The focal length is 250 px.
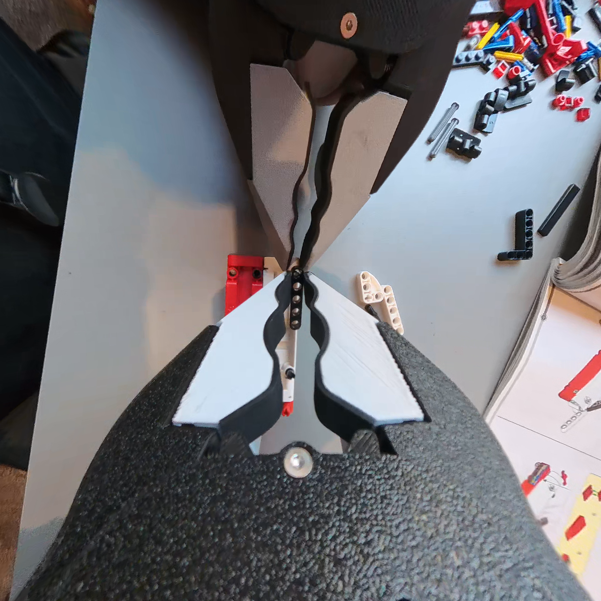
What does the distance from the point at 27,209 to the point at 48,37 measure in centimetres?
106.1

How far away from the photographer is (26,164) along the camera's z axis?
0.151 meters

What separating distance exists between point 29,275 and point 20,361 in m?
0.059

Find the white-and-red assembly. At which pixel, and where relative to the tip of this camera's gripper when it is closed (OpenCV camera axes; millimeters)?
[244, 282], offset (-37, 2, 17)

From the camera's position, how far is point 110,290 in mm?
165

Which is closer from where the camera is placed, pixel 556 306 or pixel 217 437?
pixel 217 437

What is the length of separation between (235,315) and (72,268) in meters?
0.137

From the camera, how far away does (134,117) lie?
6.34 inches

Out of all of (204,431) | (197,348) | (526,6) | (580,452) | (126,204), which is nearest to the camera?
(204,431)

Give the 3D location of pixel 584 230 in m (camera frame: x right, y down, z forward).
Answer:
(0.238, -0.059, 0.211)

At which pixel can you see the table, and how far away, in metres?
[156,195], 0.166 metres

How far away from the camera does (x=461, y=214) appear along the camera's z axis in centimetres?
19.6

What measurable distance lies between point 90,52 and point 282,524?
0.837 ft

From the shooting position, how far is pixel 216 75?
3.60 inches

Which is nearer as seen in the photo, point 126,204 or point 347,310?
point 347,310

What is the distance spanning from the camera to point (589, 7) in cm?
20.0

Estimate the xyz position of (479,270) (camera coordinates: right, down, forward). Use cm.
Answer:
(14.2, -2.4, 20.1)

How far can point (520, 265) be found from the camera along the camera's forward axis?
20.5 cm

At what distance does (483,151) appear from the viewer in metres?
0.196
